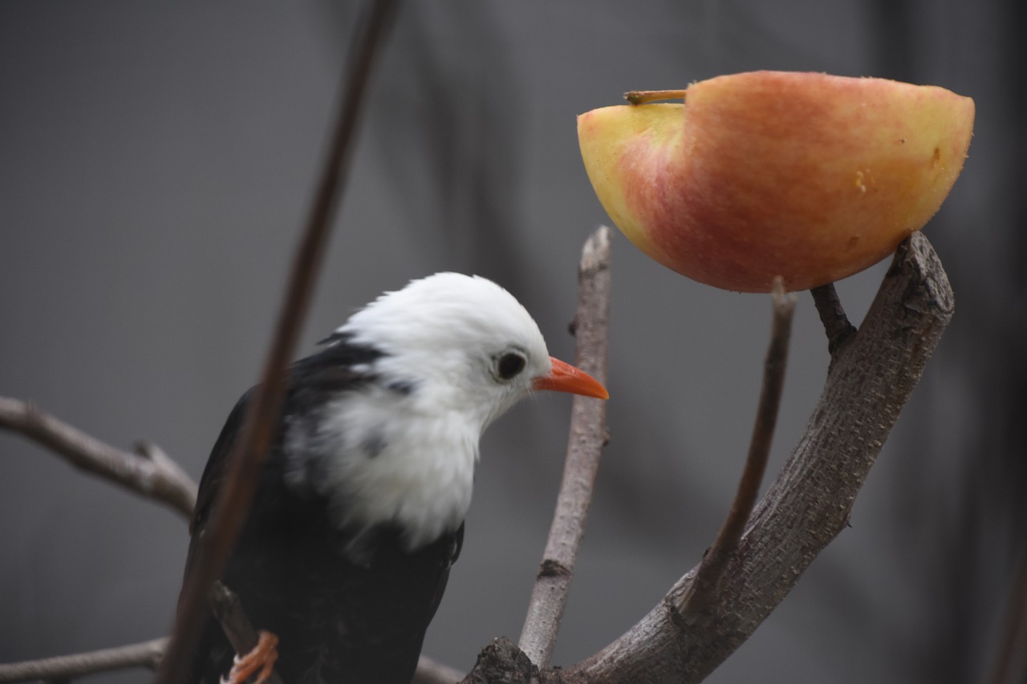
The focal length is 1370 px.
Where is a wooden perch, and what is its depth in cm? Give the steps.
Position in the image: (799, 485)
Edge pixels: (660, 679), (947, 278)
Size in the image = √((947 − 660)² + (679 − 278)²) = 493 px
Physical size ≈ 9.8 cm
Depth = focal length × physical size / size in the image = 1370 × 9.8 / 493 = 27.2 cm
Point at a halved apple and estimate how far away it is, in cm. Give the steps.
Position in the image: (776, 172)
Edge pixels: (597, 188), (964, 157)
Size in the image = √((964 − 597)² + (188 − 157)²) = 368 px
Physical size ≈ 6.9 cm
Depth = focal length × physical size / size in the image = 1370 × 6.9 / 368 = 25.7 cm
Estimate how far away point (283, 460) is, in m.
0.303
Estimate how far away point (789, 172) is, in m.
0.250
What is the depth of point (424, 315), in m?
0.314
